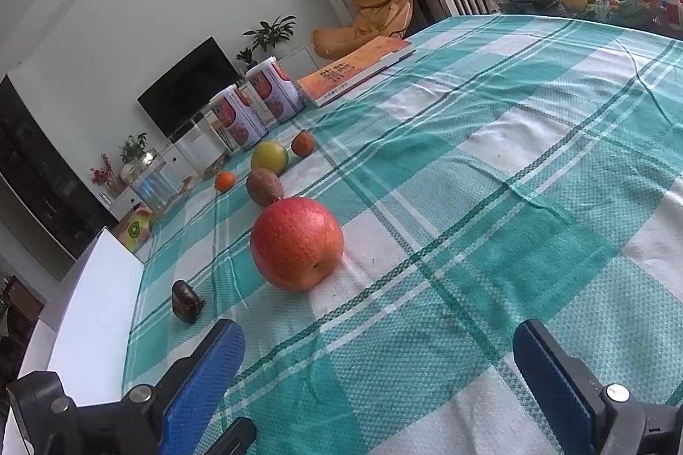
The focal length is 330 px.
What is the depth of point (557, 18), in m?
0.40
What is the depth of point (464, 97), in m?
0.34
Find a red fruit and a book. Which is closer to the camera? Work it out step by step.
Red fruit: pixel (297, 242), depth ≈ 21.1 cm
Book: pixel (382, 52), depth ≈ 55.4 cm
Depths: 21.1 < 55.4
Closer to the camera: red fruit
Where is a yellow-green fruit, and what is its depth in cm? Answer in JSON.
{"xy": [270, 157], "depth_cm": 40.2}
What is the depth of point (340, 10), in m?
2.38
